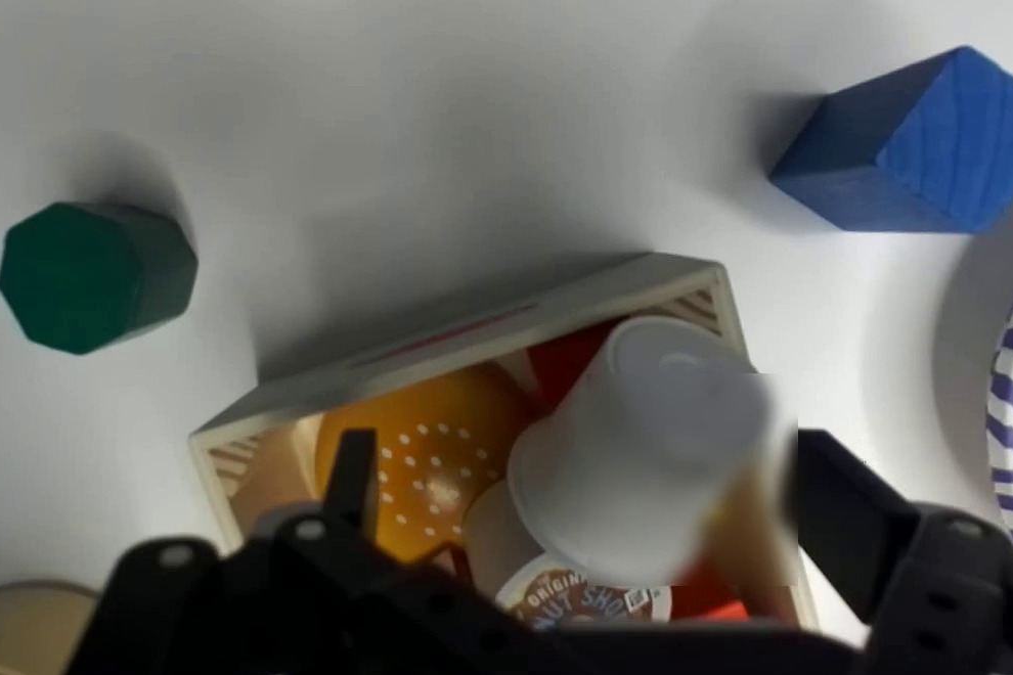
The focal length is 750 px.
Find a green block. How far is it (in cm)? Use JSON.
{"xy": [99, 262], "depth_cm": 18.4}
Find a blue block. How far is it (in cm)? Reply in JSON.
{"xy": [918, 149], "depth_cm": 16.2}
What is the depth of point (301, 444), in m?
0.237
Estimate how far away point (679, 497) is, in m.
0.141
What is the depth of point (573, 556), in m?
0.157
